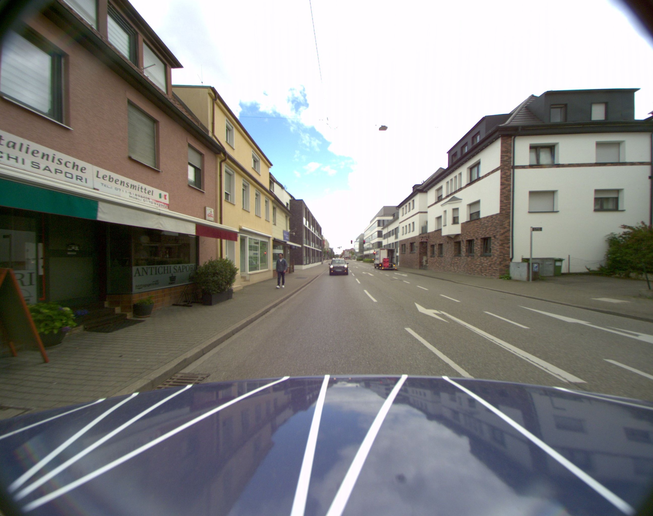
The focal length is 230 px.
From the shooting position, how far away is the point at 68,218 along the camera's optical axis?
10.3 feet

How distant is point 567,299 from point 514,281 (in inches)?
199

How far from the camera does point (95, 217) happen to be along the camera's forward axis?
3.47 meters

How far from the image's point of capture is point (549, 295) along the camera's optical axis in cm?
910

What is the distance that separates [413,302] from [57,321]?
8.50m

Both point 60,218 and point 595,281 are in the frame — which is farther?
point 595,281

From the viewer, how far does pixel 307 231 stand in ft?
113

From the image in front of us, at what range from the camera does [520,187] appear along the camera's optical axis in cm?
1427

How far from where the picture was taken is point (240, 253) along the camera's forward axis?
43.7 ft

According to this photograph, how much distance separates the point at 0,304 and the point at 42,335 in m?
1.04

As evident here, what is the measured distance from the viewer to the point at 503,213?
47.2 ft

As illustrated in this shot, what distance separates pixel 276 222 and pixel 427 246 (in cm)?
1991

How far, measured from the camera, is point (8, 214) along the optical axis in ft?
8.46

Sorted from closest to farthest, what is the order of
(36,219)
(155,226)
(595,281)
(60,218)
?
(36,219)
(60,218)
(155,226)
(595,281)

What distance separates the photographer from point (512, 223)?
14391 mm

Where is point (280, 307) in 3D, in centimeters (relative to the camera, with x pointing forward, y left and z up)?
(828, 170, -167)

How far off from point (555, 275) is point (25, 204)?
19.8 m

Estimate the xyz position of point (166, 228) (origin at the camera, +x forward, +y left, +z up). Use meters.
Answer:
(4.88, 3.43, 0.67)

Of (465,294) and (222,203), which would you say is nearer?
(222,203)

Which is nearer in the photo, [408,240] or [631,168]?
[631,168]

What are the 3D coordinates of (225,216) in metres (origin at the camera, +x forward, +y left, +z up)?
(9.69, 4.34, 1.87)

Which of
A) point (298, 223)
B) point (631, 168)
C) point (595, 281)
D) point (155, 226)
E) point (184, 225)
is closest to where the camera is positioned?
point (155, 226)

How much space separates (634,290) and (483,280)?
581 centimetres
